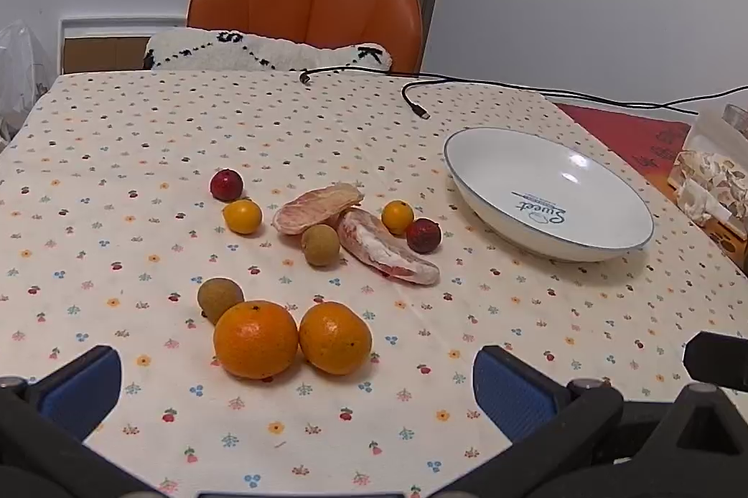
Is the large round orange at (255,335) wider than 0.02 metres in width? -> Yes
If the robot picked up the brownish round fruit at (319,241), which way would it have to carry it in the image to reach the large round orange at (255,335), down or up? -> Down
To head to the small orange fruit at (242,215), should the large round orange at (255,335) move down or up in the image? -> Up
